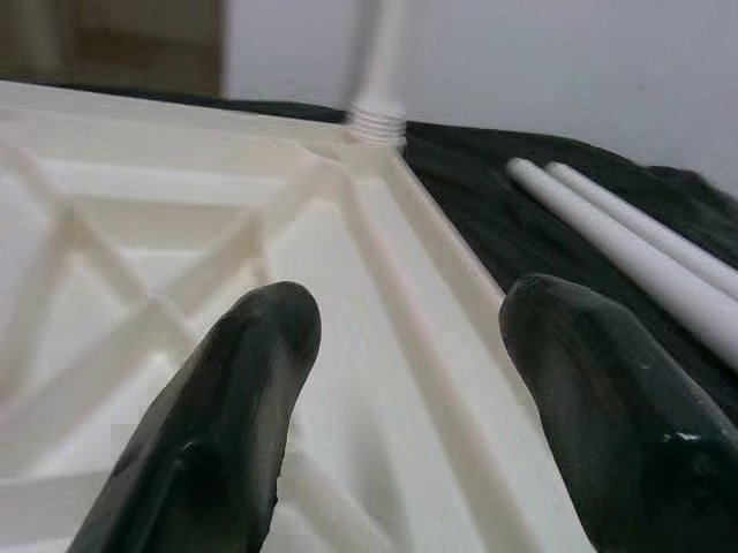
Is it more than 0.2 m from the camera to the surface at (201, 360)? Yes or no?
no
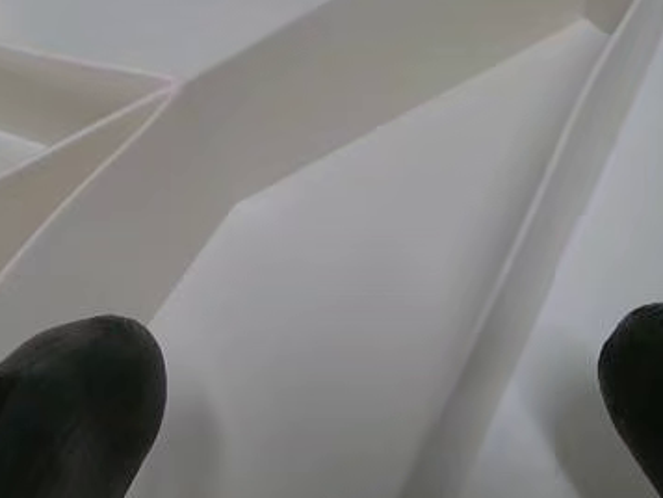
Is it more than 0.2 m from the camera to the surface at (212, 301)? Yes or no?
no
